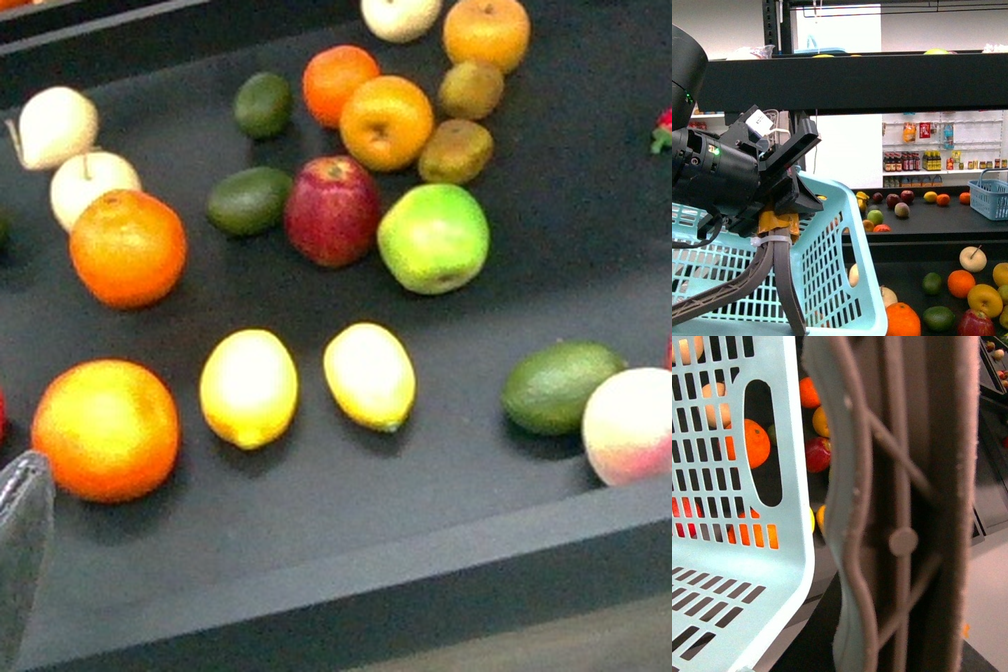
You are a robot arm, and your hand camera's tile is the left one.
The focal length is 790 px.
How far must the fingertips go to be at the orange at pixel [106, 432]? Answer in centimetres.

43.7

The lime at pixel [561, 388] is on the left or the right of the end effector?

right

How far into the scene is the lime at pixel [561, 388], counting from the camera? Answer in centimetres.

50.1

